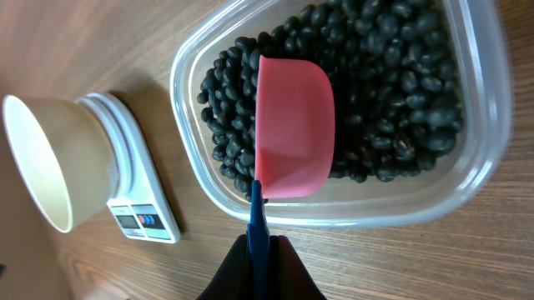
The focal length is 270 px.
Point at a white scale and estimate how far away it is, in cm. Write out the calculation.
Location: (138, 204)
Edge pixels: (94, 93), (152, 241)
Size in the image = sqrt((152 - 94)^2 + (241 - 93)^2) = 159 px
True size: about 21.5 cm
Distance = focal length * true size / size in the image = 270 * 21.5 / 159 = 36.5 cm
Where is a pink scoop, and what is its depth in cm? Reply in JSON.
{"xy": [295, 122], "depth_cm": 12.4}
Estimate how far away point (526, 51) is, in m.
0.13
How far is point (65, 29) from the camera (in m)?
0.39
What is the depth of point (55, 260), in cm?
91.4
